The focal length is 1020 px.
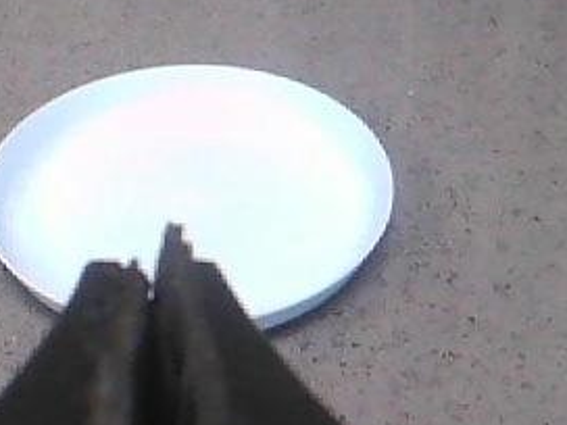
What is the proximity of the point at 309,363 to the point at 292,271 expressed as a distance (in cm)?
4.9

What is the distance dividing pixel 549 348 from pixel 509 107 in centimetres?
16.2

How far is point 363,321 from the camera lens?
42.4 cm

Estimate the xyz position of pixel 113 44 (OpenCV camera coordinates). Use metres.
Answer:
(-0.098, -0.097, 0.585)

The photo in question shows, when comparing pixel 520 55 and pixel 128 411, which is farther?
pixel 520 55

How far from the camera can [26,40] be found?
0.586 m

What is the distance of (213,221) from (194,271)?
0.351 metres

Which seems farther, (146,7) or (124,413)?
(146,7)

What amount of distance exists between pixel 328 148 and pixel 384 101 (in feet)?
0.207

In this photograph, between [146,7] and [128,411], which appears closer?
[128,411]

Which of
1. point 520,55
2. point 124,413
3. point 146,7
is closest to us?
point 124,413

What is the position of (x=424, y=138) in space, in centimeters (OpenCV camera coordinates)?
(6.9, -3.7, 51.7)

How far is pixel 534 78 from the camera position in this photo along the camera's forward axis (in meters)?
0.557

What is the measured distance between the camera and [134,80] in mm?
523

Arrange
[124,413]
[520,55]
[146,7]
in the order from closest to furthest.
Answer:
1. [124,413]
2. [520,55]
3. [146,7]

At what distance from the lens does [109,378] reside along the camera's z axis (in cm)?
9.1

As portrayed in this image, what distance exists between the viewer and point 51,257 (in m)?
0.442

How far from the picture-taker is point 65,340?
98mm

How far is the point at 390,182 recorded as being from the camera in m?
0.454

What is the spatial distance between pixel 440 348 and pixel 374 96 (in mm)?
175

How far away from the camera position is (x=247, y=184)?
1.595 feet

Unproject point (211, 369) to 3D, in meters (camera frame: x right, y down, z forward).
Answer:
(-0.007, 0.014, 0.094)

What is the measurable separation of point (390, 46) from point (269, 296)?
212mm
